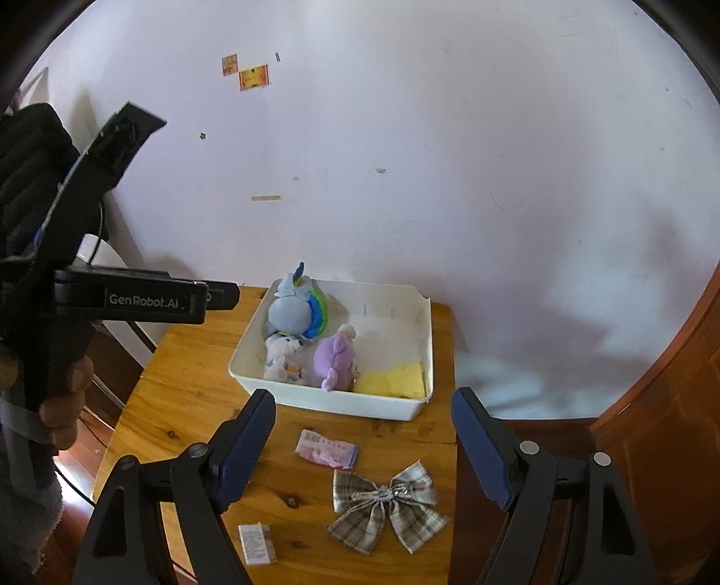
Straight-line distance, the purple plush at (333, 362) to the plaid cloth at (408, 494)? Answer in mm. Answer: Roughly 215 mm.
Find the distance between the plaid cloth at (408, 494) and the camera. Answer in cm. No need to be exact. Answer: Roughly 30 cm.
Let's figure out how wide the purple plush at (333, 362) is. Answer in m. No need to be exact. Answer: Roughly 0.06 m.
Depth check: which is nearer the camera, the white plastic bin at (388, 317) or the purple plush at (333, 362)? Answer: The purple plush.
